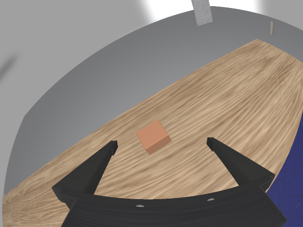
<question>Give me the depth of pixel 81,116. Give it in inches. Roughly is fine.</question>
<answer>roughly 59 inches</answer>
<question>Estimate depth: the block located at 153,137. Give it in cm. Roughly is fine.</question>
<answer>roughly 16 centimetres</answer>
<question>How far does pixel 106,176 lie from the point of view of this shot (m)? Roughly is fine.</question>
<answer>roughly 0.16 metres</answer>
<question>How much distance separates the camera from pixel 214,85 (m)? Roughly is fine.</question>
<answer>roughly 0.20 metres</answer>
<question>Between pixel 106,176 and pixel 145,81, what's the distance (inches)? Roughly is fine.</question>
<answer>roughly 53 inches</answer>
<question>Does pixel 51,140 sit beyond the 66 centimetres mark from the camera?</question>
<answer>yes</answer>
